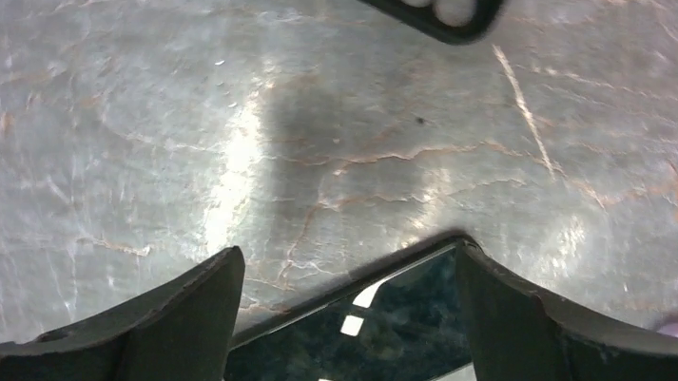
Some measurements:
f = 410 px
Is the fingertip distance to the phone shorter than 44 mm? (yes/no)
No.

